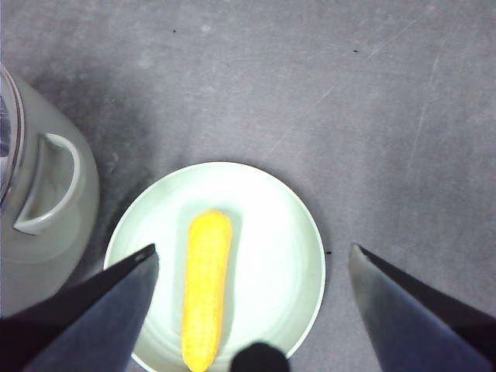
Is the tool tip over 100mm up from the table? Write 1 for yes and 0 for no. 1.
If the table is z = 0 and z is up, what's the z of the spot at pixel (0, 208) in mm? 138mm.
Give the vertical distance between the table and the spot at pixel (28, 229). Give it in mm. 116mm.
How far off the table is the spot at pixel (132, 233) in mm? 16mm.
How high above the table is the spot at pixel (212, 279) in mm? 40mm.
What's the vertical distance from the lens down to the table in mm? 346mm.
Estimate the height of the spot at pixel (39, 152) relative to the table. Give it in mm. 124mm.
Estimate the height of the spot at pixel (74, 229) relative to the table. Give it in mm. 60mm.
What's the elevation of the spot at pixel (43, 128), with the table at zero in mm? 122mm.
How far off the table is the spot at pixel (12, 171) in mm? 139mm.
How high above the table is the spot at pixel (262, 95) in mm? 0mm.
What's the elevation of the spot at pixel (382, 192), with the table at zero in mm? 0mm.
